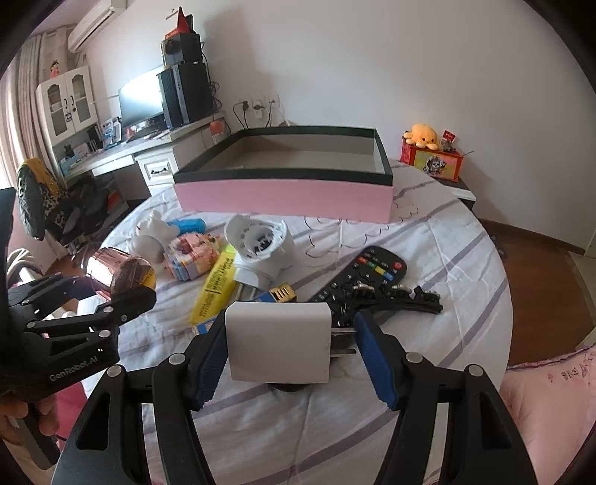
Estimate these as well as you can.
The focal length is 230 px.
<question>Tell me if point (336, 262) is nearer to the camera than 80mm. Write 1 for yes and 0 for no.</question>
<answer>0</answer>
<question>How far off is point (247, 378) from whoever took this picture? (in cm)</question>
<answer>9.9cm</answer>
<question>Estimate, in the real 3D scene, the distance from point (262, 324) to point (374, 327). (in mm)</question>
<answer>50mm</answer>
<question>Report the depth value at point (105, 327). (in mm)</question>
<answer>99mm</answer>
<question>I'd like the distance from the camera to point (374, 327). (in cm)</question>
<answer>9.5cm</answer>
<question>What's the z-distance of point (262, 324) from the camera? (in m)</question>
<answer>0.100m</answer>
